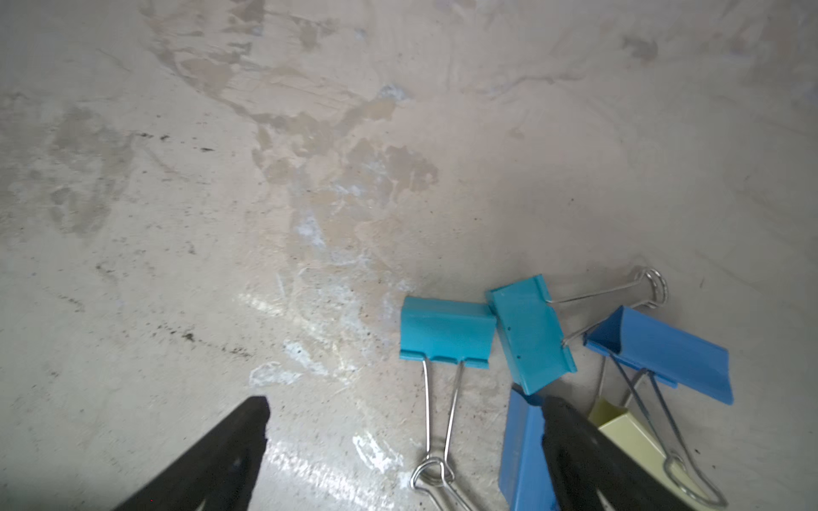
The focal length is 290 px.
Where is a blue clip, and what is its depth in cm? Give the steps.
Position in the image: (447, 331)
Edge pixels: (400, 326), (493, 337)
Apparent span = √((493 - 400)² + (337 - 326)²) = 94 px
Physical span ≈ 5.0 cm
Depth = focal length × physical span / apparent span = 290 × 5.0 / 94 = 15.4 cm
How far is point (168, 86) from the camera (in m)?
0.207
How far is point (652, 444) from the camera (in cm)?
15.1
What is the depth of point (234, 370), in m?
0.181
